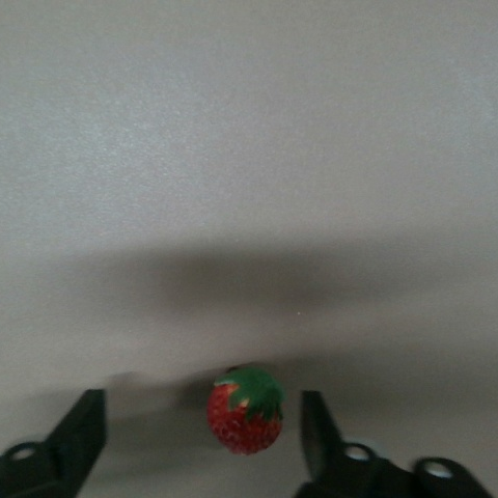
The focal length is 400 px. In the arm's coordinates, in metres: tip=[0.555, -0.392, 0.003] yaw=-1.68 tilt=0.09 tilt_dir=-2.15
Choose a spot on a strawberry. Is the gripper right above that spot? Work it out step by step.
Strawberry: pixel (244, 415)
Going straight down, the gripper lands at: (203, 405)
Gap right in the picture: about 0.015 m
Gap up in the picture: about 0.005 m, ignoring height (the point only appears below the landing spot because of the viewpoint)
Picture right, in the arm's axes = (cos(yaw), sin(yaw)) = (cos(-1.68), sin(-1.68)) = (-0.109, -0.994)
Picture up, in the arm's axes = (-sin(yaw), cos(yaw)) = (0.994, -0.109)
Move = gap right * picture right + gap up * picture up = 0.015 * (-0.109, -0.994) + 0.005 * (0.994, -0.109) = (0.003, -0.015) m
New position = tip + move = (0.555, -0.392) + (0.003, -0.015) = (0.558, -0.407) m
Length of the move = sqrt(0.003^2 + (-0.015)^2) = 0.015 m
Lined up (within 0.02 m)? 0.015 < 0.02, so yes
